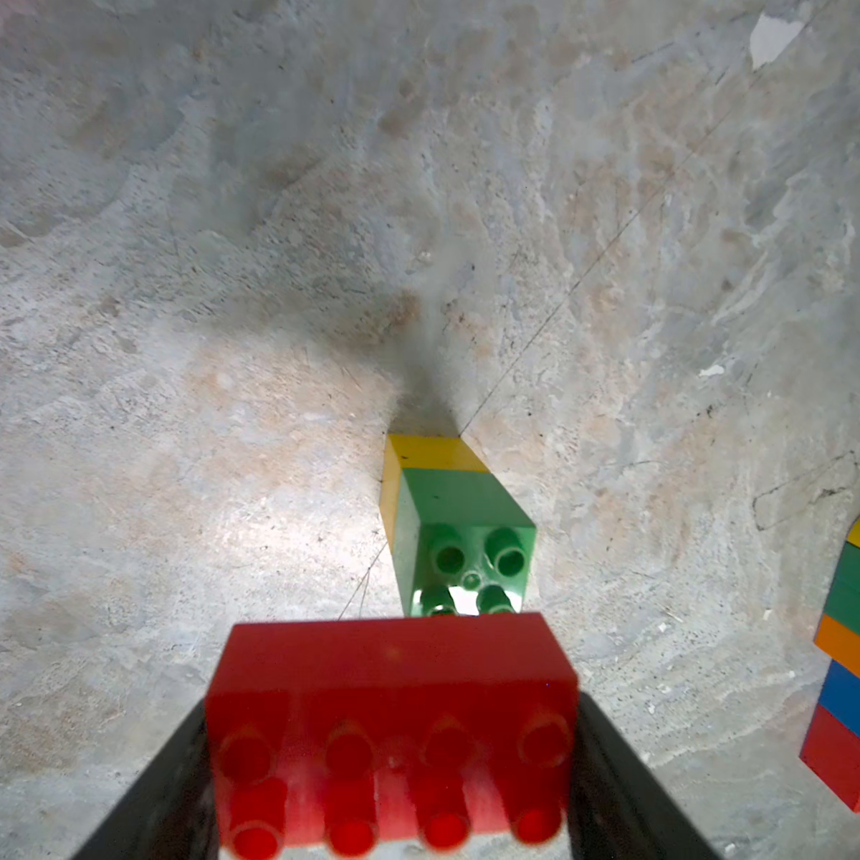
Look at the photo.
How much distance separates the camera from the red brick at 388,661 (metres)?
0.087

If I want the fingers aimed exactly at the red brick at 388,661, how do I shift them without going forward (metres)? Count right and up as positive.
(-0.001, 0.015)

